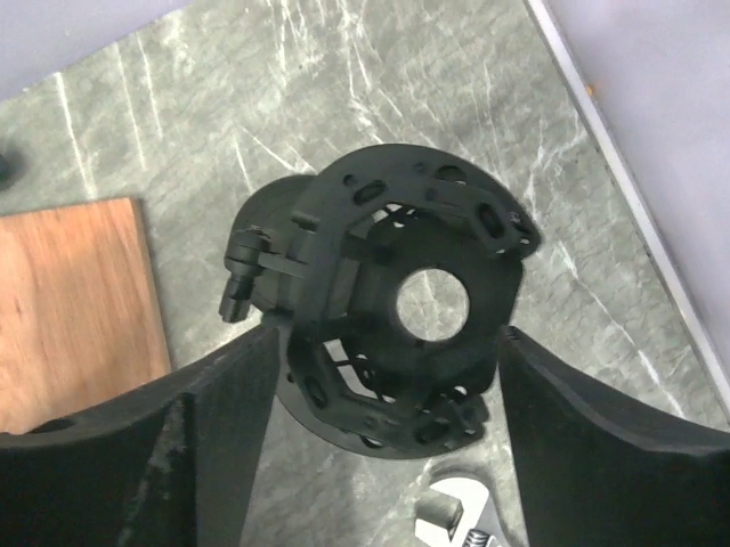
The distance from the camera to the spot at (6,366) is 37.4cm.
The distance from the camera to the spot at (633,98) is 36.1cm.
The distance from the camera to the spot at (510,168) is 37.0cm.
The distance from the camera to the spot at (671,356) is 37.8cm.
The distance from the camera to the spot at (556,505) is 8.9cm.
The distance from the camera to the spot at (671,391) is 38.0cm.
